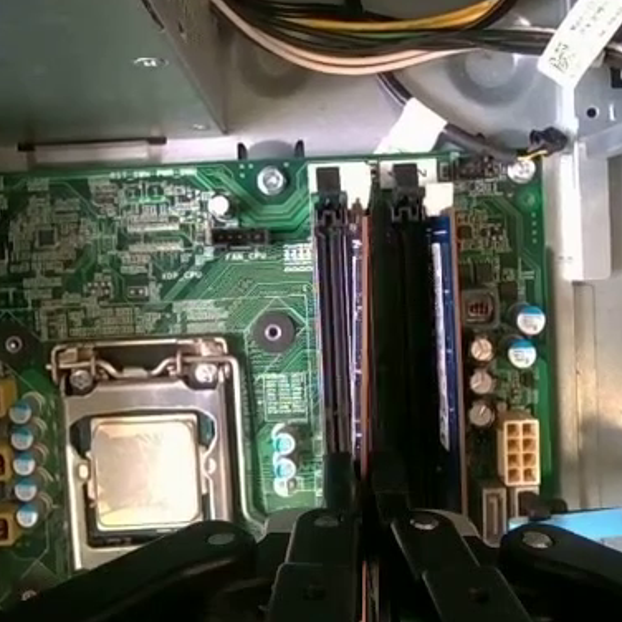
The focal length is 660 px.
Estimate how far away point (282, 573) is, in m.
0.094
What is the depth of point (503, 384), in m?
0.186
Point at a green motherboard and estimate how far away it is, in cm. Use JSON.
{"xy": [47, 369], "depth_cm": 18.7}
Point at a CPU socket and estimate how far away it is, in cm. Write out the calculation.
Location: (153, 406)
Edges: (66, 458), (242, 438)
Size in the image = sqrt((242 - 66)^2 + (458 - 438)^2) = 177 px
Real size: about 5.0 cm
Distance = focal length * real size / size in the image = 660 * 5.0 / 177 = 18.6 cm
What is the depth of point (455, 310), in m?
0.171
